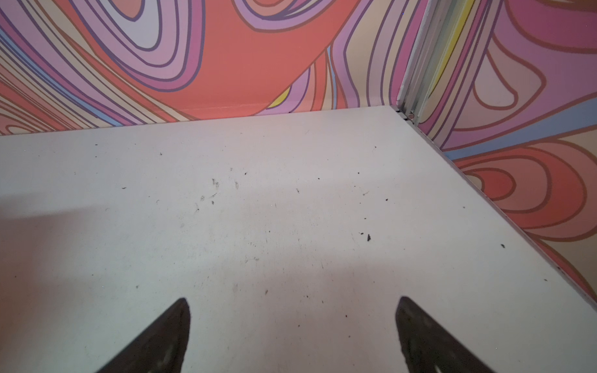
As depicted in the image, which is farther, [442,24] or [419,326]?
[442,24]

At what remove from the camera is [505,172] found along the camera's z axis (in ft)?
0.914

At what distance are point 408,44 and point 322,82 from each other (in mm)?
151

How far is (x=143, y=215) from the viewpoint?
22.7 cm

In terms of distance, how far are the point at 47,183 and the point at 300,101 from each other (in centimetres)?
36.9

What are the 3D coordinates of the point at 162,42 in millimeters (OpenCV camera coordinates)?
(-203, -202, 319)

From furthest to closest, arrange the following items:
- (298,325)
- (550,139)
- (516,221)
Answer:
(516,221) → (550,139) → (298,325)

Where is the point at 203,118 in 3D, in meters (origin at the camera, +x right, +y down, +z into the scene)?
(-0.176, -0.117, 0.398)

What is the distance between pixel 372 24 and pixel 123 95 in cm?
42.0

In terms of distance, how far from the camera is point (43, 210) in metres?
0.230

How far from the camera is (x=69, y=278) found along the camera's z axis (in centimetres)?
18.0

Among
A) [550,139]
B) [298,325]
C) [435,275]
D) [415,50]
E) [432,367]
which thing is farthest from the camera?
[415,50]

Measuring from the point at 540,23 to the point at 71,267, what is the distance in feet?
1.652

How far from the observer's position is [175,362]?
0.082 meters

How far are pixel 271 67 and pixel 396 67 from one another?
0.220 metres

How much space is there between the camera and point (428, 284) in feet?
0.586

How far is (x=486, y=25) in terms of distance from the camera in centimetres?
28.0

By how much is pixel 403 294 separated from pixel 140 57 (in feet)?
1.464

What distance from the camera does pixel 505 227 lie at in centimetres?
21.6

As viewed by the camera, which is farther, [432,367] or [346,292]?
[346,292]

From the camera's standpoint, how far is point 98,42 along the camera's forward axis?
12.16 inches

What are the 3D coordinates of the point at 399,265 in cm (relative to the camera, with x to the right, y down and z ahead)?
(8.7, 6.4, 18.9)

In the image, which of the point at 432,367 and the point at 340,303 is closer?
the point at 432,367
